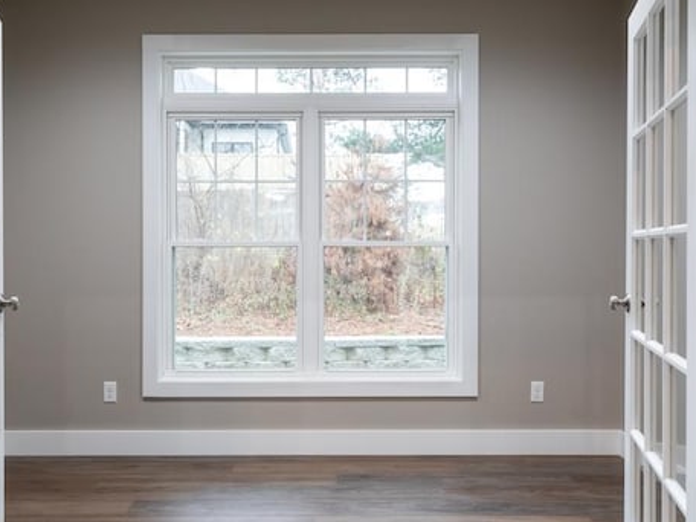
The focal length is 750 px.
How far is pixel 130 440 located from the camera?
412 centimetres

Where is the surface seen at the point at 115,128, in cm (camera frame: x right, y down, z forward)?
(-130, -74, 409)

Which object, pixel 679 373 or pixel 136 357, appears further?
pixel 136 357

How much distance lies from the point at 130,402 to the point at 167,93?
69.0 inches

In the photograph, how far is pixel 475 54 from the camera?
13.7 ft

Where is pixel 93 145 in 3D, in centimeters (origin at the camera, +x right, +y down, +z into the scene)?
(-142, -64, 408)

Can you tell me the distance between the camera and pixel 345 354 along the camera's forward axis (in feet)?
14.2

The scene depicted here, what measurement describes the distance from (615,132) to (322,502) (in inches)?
101

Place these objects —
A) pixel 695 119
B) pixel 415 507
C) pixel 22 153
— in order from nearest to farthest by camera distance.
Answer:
pixel 695 119, pixel 415 507, pixel 22 153

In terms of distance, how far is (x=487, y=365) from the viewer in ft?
13.9

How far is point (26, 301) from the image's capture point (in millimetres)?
4065

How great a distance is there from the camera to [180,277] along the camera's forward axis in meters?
4.25

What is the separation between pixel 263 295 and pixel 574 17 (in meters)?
2.34

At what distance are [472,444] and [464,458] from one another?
0.11m

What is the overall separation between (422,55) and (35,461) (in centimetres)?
310

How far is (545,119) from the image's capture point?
424 cm

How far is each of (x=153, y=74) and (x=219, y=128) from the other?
469 mm

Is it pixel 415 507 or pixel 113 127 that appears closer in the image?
pixel 415 507

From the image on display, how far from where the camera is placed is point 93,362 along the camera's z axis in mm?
4109

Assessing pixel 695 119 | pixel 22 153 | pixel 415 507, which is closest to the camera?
pixel 695 119

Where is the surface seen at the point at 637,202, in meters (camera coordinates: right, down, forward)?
(0.92, -0.19, 2.44)

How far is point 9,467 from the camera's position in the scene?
386cm
